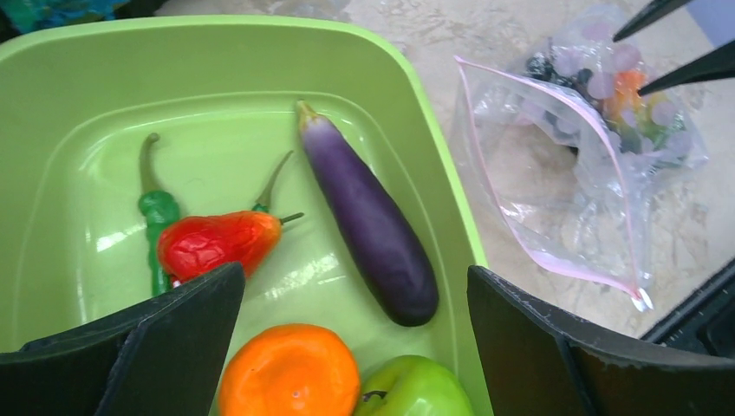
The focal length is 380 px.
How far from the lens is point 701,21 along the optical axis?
536 mm

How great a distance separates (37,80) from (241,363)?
204 millimetres

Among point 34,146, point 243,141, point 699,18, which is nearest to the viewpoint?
point 34,146

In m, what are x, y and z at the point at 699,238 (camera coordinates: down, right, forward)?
(0.033, 0.367, 0.414)

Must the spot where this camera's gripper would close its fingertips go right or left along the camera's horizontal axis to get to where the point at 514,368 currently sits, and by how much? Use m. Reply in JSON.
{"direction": "right", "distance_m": 0.045}

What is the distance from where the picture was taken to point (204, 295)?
0.11m

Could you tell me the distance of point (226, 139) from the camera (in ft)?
1.00

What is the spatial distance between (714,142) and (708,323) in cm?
24.0

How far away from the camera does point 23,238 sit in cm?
22.0

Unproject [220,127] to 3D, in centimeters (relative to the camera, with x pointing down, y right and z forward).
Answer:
(-6.7, -12.4, 30.5)

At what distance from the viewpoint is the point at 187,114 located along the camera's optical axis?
297 millimetres

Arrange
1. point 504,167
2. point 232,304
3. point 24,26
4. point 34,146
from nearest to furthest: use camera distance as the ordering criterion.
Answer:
1. point 232,304
2. point 24,26
3. point 34,146
4. point 504,167

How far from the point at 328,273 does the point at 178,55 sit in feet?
0.62

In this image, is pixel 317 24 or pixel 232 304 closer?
pixel 232 304

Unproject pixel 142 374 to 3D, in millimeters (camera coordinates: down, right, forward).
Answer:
(37, -52, 83)

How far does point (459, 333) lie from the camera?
0.28 m

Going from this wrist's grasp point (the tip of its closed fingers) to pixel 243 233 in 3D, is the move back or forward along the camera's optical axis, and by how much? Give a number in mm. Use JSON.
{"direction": "forward", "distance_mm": 82}

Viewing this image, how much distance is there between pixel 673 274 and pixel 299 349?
397 mm

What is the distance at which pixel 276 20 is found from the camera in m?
0.25

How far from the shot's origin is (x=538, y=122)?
37.8 cm

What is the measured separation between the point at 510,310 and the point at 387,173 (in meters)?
0.23

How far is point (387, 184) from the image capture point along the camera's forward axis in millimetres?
326

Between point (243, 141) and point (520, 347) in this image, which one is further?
point (243, 141)

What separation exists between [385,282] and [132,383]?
0.20 metres

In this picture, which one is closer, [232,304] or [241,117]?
[232,304]

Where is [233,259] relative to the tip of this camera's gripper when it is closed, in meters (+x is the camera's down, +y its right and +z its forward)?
(0.005, -0.074, 0.072)

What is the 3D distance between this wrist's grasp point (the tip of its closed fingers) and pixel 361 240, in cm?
12.4
